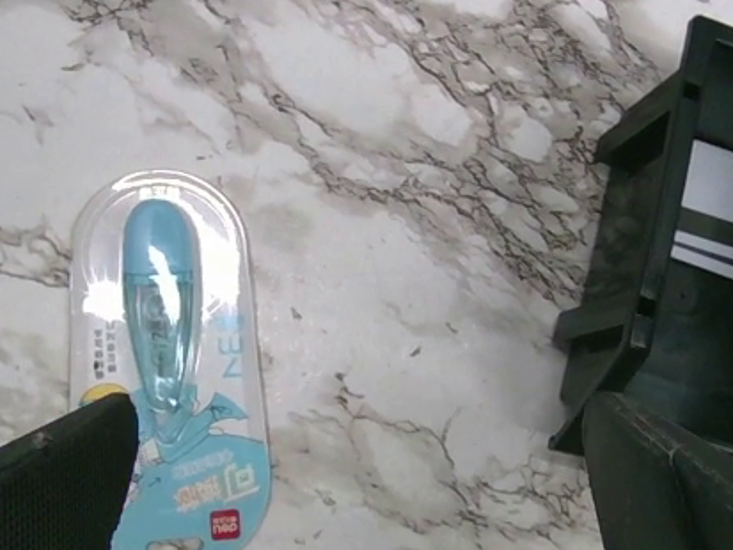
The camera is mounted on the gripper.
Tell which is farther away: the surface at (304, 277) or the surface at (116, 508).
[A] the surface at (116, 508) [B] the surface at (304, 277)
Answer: [B] the surface at (304, 277)
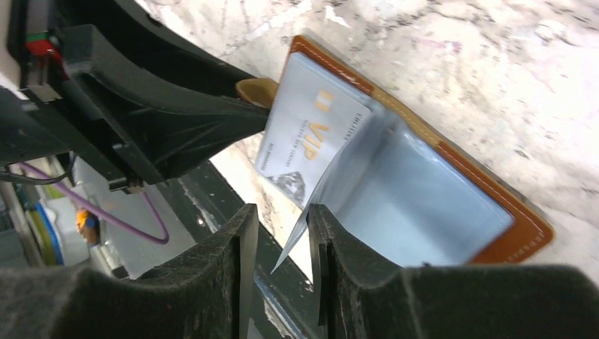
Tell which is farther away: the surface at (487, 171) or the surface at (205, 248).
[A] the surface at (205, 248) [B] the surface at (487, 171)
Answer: [B] the surface at (487, 171)
